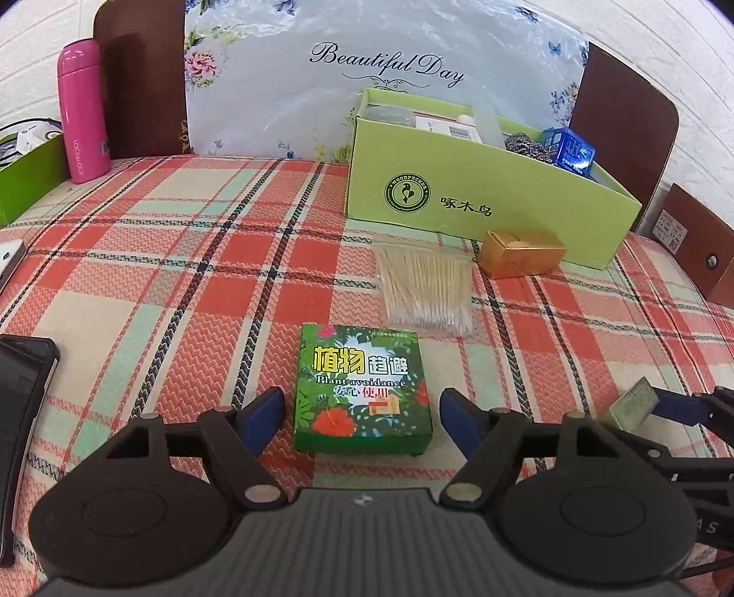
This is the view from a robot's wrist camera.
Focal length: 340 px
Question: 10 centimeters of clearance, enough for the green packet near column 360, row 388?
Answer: yes

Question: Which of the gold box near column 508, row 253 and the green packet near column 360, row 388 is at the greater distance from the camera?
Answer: The gold box, I'd say.

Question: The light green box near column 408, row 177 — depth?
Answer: It's roughly 244 millimeters from the lens.

